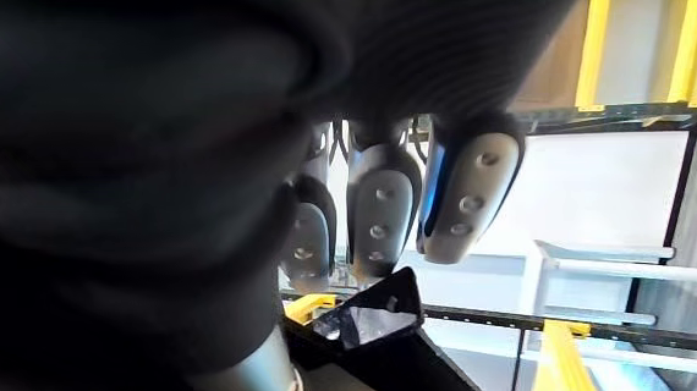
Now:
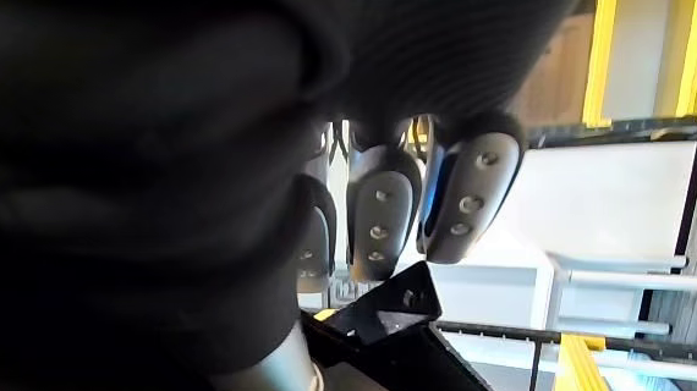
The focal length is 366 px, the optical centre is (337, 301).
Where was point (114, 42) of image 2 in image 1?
on the gripper
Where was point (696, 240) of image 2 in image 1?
[684, 230]
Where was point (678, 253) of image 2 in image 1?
[666, 244]
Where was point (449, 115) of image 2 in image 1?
on the gripper
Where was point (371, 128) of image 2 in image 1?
on the gripper
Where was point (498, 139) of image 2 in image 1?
on the gripper
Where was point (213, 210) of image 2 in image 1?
on the gripper
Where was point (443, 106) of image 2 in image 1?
on the gripper
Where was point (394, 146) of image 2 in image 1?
on the gripper
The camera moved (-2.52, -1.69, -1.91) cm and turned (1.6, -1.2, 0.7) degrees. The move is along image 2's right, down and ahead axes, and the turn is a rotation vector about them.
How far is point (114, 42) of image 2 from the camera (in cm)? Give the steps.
Match in image 1: it moves with the camera, so can't triangulate
Depth by eye ~ 4.0 cm
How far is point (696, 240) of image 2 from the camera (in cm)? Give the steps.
Match in image 1: (684, 230)
Lens distortion: too large to triangulate
Depth by eye ~ 154.4 cm
